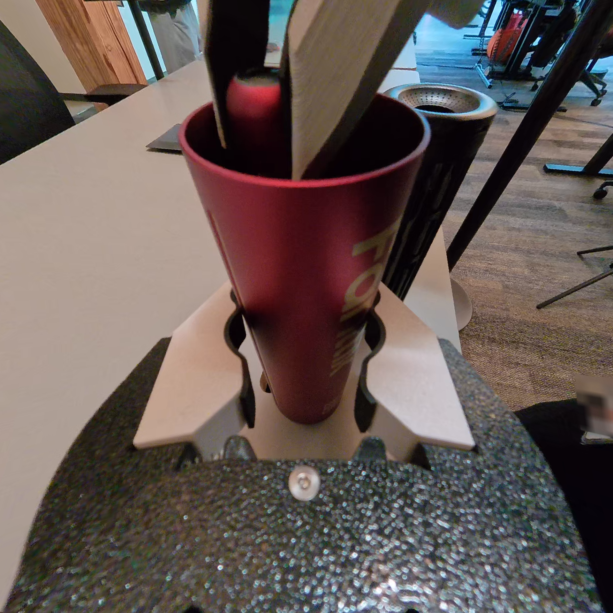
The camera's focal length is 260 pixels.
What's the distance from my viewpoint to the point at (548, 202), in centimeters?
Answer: ~162.5 cm
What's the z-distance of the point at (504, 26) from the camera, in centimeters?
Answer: ~339.9 cm
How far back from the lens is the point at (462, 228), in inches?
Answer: ~31.4 in
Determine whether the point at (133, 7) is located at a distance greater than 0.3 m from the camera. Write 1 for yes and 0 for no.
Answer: 1
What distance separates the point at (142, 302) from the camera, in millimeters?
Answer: ~279 mm
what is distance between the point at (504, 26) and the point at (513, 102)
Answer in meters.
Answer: ~1.861 m
